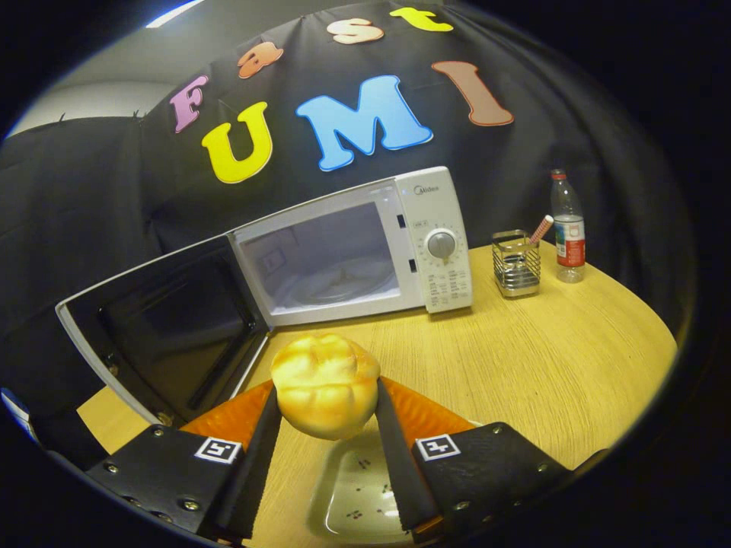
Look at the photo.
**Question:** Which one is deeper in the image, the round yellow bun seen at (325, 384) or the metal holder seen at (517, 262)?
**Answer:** metal holder

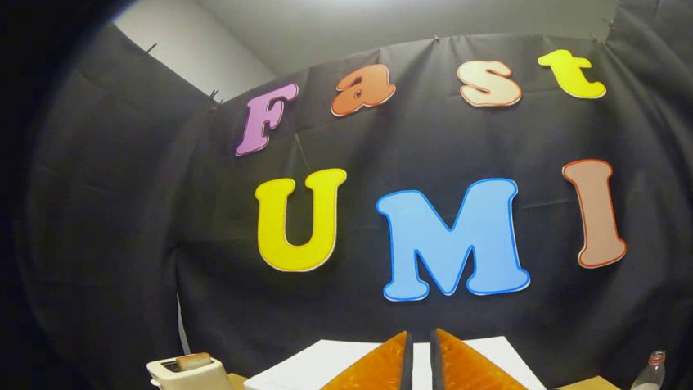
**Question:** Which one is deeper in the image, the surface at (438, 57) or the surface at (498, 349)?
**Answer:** surface at (438, 57)

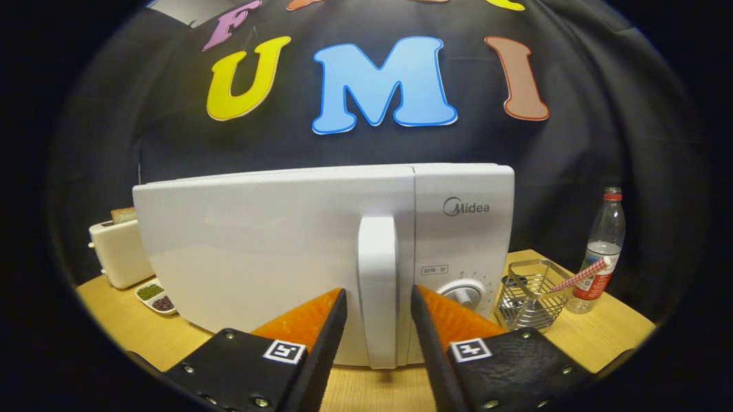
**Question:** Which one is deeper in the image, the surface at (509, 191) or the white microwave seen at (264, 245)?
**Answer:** white microwave seen at (264, 245)

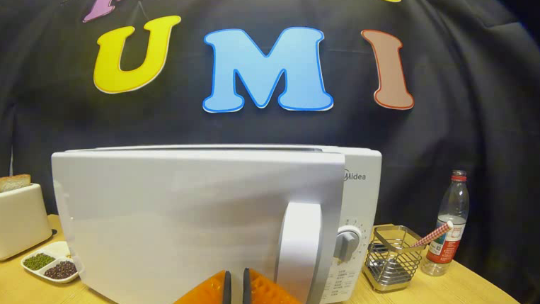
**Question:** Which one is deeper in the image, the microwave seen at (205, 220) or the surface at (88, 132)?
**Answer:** surface at (88, 132)

